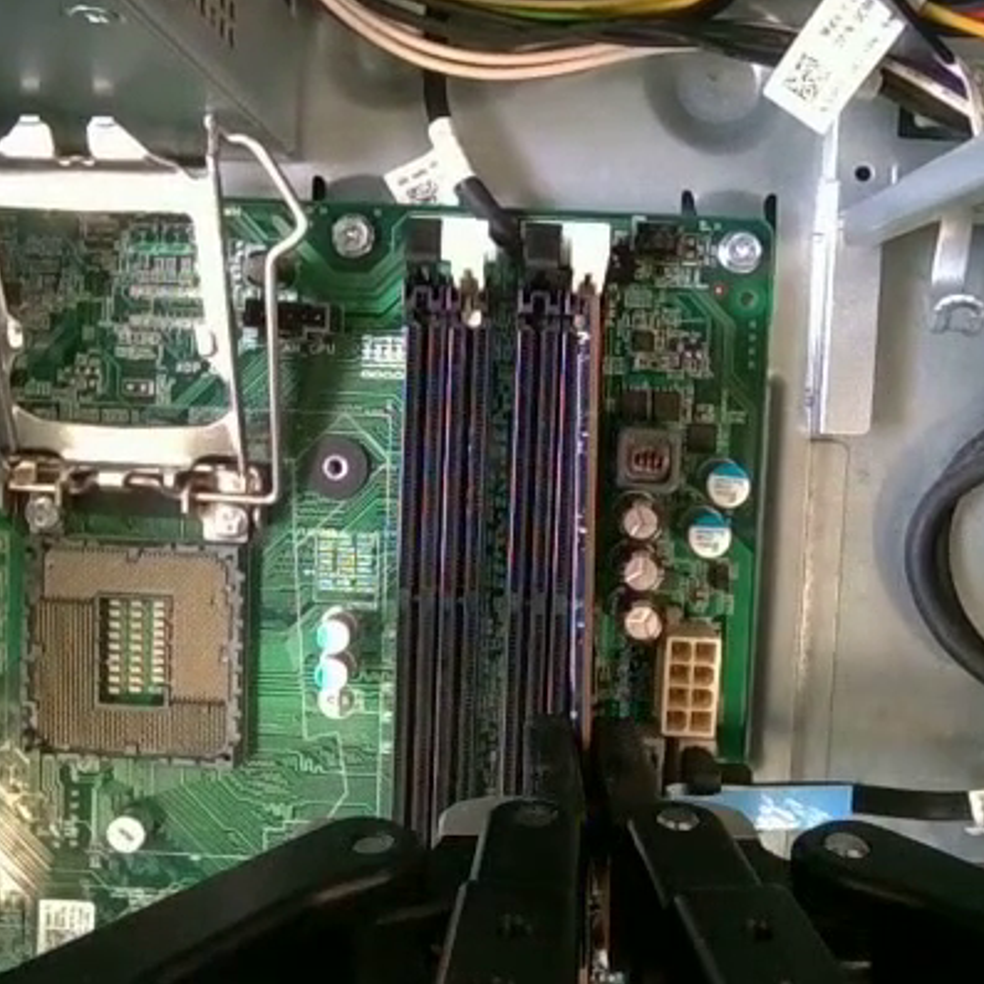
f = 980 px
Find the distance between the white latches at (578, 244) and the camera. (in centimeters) Estimated at 17 centimeters.
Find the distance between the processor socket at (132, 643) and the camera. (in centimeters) Estimated at 19 centimeters.
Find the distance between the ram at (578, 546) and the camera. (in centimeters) Estimated at 17 centimeters.
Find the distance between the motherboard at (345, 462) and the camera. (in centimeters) Estimated at 19 centimeters.
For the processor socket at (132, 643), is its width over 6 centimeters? Nope
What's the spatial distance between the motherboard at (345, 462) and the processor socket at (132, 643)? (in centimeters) Around 5 centimeters, point to point.
